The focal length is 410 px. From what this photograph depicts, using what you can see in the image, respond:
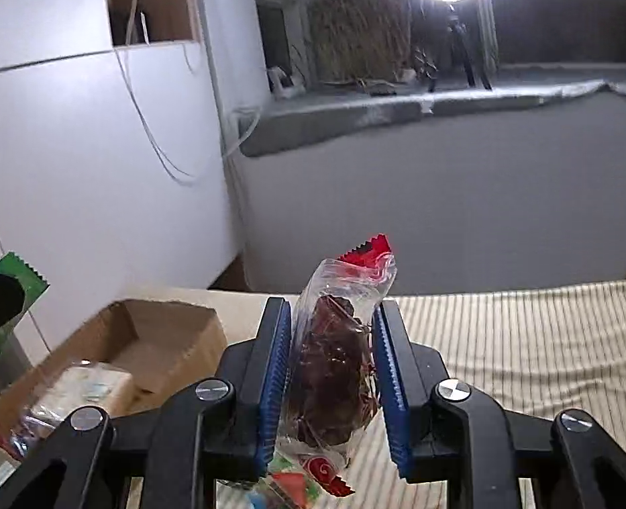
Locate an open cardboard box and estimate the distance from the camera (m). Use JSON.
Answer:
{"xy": [162, 338], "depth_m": 0.471}

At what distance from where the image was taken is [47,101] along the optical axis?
46.0 cm

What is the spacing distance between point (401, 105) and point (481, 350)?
0.551 m

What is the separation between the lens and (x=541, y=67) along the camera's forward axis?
1214 millimetres

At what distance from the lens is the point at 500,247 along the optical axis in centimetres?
83.8

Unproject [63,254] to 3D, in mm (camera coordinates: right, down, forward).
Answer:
(-355, 9, 513)

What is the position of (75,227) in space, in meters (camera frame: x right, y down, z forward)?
(-0.348, -0.030, 0.534)

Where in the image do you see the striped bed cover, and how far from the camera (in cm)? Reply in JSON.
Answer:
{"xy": [558, 385], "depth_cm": 31.2}

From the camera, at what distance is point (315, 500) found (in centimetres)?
27.1

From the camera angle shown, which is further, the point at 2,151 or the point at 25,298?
the point at 2,151

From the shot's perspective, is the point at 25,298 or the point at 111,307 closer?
the point at 25,298

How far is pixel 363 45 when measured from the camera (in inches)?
52.20

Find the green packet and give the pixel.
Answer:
(18,278)

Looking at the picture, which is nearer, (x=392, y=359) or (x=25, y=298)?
(x=392, y=359)

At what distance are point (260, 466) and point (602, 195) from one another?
2.992ft

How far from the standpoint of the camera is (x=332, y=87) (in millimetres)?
1216

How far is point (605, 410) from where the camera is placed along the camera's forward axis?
0.269 meters

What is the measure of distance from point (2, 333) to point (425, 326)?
395mm

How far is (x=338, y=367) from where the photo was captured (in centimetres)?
11.0

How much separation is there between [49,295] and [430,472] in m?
0.568

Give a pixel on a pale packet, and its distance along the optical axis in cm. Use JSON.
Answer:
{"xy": [89, 385], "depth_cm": 34.6}
